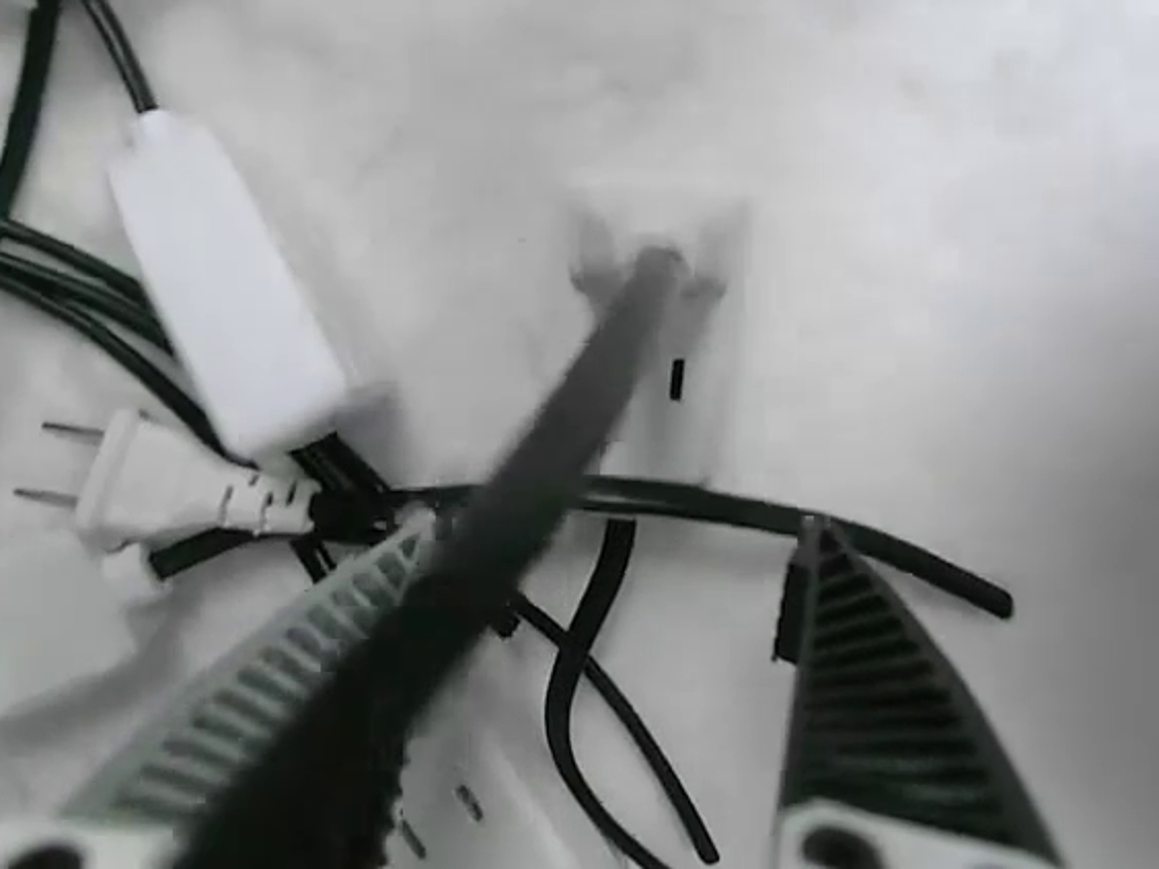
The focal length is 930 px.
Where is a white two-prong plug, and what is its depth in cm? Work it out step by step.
Pixel: (157, 487)
Edges: (150, 548), (190, 435)
Size in pixels = √((190 − 150)² + (548 − 435)²) = 120 px
Real size ≈ 2.2 cm
Distance = focal length × real size ÷ size in pixels = 930 × 2.2 ÷ 120 = 17.1 cm
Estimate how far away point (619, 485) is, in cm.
15.5
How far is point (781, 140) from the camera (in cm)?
15.3
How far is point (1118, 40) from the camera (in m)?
0.144
